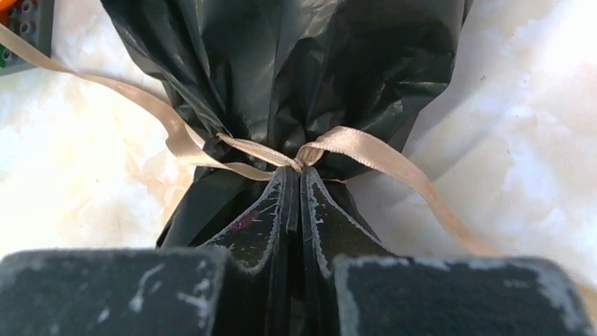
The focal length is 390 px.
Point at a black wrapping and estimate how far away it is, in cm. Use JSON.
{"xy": [291, 22], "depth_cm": 13.0}
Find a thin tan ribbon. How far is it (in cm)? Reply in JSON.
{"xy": [347, 142], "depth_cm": 14.3}
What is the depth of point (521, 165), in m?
0.160
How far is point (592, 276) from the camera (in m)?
0.146
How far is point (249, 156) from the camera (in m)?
0.166
